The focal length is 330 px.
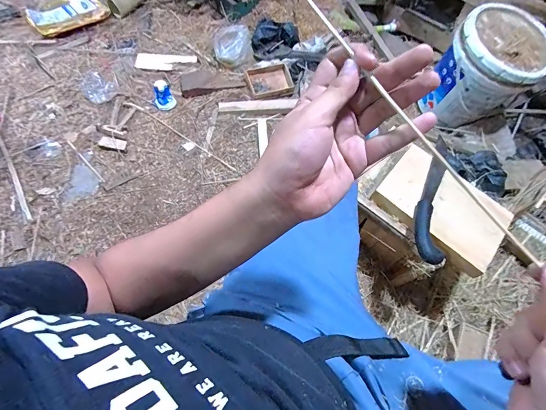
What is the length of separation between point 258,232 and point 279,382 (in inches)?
4.76

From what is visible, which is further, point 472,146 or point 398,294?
point 472,146

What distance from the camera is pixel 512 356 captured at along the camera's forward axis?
0.243m

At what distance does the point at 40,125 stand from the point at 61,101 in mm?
116

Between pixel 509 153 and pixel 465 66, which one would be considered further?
pixel 509 153

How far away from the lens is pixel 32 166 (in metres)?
0.967

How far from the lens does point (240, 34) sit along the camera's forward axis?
1.258 metres

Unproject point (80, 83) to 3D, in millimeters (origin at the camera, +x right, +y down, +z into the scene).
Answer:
(-675, -424, 1165)

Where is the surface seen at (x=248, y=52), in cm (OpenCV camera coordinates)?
(-9.5, -59.9, 129.2)

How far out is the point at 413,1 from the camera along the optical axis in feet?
5.207

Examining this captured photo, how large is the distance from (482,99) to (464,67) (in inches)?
5.79

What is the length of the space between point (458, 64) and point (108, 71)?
4.003ft

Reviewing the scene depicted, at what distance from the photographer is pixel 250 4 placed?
1.348 meters

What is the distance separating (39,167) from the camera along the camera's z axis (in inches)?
37.99

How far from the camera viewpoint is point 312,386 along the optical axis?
274mm

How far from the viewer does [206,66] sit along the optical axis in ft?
4.124

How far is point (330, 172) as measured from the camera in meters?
0.279

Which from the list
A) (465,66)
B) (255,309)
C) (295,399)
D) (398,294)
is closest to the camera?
(295,399)

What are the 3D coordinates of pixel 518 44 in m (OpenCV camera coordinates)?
(0.789, -0.514, 1.029)

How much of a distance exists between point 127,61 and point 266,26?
21.75 inches

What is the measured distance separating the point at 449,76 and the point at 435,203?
62.0 centimetres

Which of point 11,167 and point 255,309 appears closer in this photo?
point 255,309

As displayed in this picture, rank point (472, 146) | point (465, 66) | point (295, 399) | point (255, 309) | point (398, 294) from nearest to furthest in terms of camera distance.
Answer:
point (295, 399) < point (255, 309) < point (398, 294) < point (465, 66) < point (472, 146)
